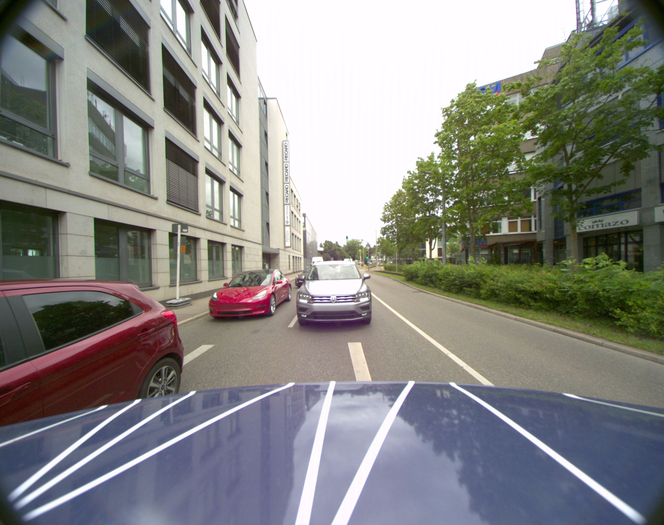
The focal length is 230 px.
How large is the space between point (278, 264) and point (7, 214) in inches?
880

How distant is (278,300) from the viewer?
26.4 feet

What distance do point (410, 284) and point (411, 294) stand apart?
3980 mm

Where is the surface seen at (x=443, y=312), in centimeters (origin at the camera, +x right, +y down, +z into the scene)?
(372, 160, 785)

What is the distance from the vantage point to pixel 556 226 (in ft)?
59.9

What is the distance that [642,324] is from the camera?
13.9ft

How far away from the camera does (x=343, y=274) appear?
286 inches

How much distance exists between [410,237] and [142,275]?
31599 mm

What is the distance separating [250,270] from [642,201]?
2240 cm

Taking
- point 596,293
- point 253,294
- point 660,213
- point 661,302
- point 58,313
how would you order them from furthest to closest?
point 660,213 → point 253,294 → point 596,293 → point 661,302 → point 58,313

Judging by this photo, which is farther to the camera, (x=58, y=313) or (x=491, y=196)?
(x=491, y=196)

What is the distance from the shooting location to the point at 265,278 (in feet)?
27.7

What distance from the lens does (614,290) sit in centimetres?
475

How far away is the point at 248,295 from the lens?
7026 millimetres

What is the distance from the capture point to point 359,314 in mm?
5170

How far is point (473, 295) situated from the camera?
30.7 ft

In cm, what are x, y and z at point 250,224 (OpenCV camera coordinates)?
(-614, -299, 1720)

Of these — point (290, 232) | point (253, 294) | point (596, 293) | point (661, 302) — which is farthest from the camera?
point (290, 232)

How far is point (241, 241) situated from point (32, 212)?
431 inches

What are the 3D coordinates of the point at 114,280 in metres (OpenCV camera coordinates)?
(-6.29, 0.44, 6.71)

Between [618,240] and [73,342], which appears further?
[618,240]

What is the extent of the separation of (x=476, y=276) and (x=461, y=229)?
17.6 metres
